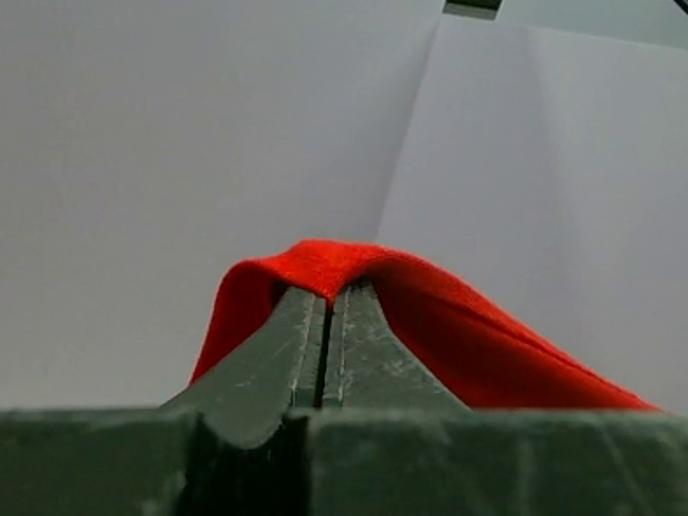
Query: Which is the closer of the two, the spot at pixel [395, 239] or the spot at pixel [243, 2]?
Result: spot at pixel [243, 2]
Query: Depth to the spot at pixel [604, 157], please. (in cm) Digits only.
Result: 93.1
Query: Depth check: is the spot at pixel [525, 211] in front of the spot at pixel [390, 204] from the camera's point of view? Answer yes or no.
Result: yes
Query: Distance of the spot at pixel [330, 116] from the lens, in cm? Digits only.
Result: 103.8
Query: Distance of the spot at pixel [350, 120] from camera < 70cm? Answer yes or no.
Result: no
